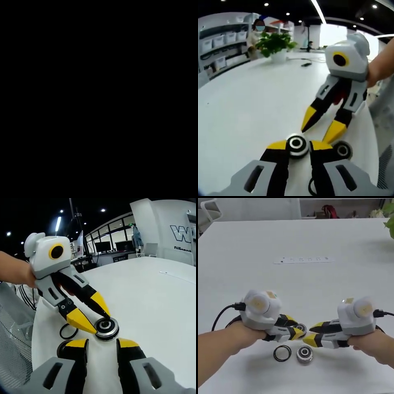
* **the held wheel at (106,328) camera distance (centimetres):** 13
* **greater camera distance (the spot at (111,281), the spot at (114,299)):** spot at (111,281)
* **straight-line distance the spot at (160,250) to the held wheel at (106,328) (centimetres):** 240
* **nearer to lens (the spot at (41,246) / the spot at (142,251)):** spot at (41,246)
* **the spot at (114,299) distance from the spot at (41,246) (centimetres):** 21
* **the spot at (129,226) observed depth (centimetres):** 241
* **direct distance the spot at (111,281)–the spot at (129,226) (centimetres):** 359
